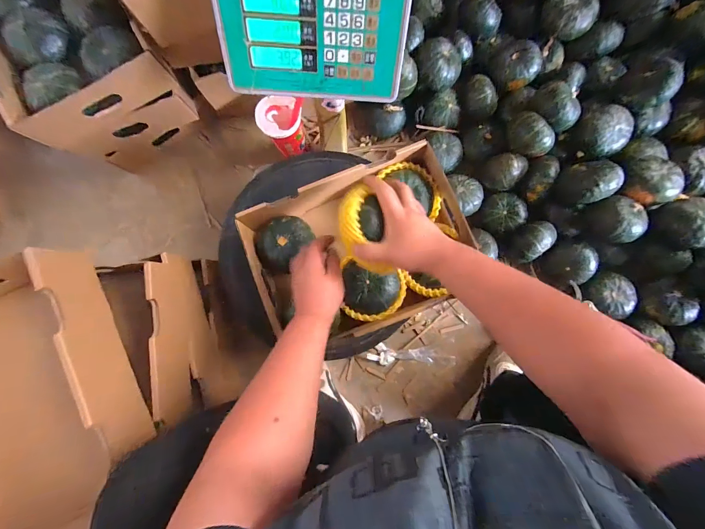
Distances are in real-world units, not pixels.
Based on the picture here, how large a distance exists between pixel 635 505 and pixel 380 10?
50.6cm

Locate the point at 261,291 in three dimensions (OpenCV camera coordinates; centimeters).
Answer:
(-14.8, 4.5, 50.8)

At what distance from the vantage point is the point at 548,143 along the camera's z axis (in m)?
0.604

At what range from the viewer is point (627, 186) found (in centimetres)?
61.0

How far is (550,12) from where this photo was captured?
2.038 feet

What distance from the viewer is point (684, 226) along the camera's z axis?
1.861 ft

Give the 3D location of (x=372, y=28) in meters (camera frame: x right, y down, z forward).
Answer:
(0.026, -0.302, 0.397)

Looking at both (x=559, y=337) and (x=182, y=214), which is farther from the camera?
(x=182, y=214)

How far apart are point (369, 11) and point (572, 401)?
1.561 feet

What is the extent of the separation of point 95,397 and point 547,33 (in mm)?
995

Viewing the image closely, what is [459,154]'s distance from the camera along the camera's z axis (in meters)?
0.661

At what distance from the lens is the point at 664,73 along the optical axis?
0.569 m

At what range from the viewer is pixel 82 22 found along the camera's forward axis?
0.528 metres

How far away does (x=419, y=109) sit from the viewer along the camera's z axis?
2.232 feet

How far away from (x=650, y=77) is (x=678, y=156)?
7.25 inches

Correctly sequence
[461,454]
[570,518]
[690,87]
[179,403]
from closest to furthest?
1. [570,518]
2. [461,454]
3. [179,403]
4. [690,87]

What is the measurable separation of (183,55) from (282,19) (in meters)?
0.288

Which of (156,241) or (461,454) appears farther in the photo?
(156,241)

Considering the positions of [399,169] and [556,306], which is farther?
[399,169]

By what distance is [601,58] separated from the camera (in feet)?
2.196

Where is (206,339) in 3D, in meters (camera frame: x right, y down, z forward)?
(-0.278, 0.144, 0.595)

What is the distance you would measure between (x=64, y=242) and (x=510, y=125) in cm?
108.5

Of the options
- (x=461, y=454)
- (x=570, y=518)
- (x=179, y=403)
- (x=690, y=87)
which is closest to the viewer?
(x=570, y=518)
